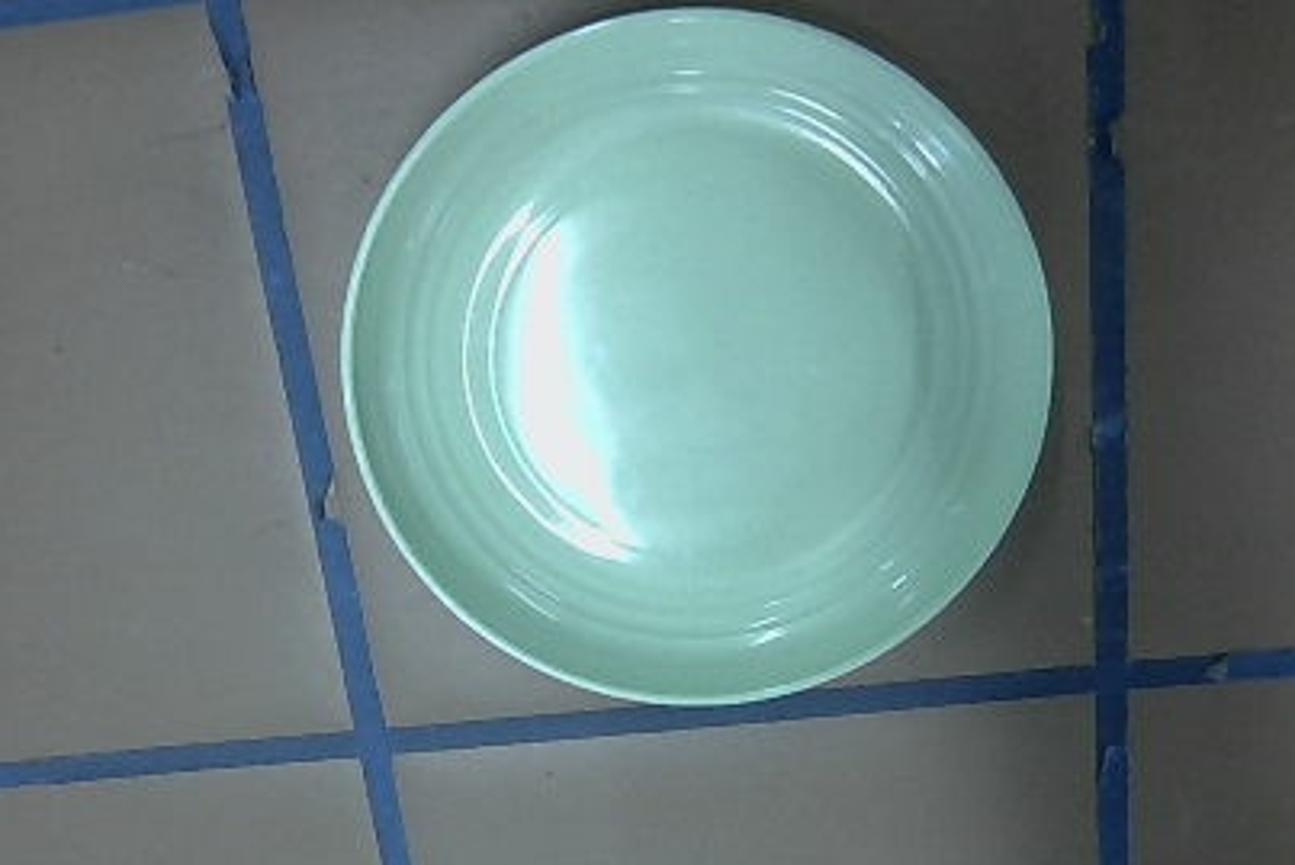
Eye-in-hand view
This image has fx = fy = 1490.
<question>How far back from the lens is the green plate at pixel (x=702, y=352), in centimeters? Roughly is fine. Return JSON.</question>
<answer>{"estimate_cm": 44}</answer>
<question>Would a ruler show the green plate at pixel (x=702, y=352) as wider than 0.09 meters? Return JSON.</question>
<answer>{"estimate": true}</answer>
